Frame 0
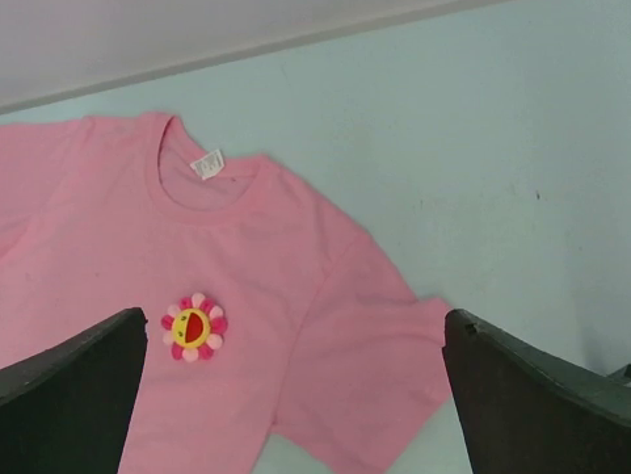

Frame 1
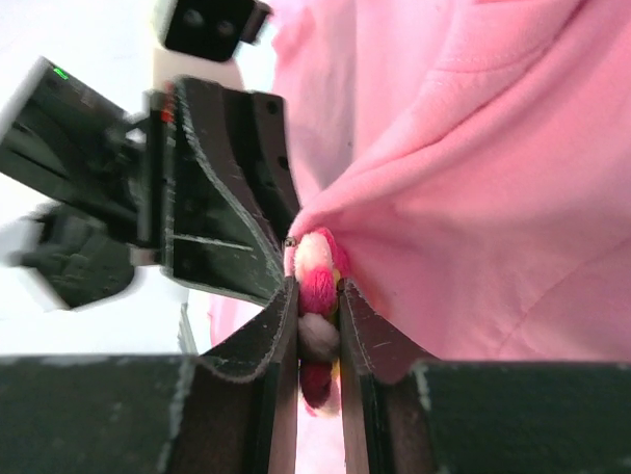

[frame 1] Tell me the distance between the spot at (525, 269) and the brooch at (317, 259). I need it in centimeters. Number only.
7.3
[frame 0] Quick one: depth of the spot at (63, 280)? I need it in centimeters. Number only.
60.0
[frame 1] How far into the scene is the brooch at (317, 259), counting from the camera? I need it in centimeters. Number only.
13.6
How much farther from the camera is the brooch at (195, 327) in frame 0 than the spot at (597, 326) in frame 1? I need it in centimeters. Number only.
40.3
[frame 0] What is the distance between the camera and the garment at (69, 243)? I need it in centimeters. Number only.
61.6
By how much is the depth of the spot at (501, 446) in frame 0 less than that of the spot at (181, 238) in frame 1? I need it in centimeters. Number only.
9.4
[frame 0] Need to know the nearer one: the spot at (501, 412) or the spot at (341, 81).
spot at (501, 412)
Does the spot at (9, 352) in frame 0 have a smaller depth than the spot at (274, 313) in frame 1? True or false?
False
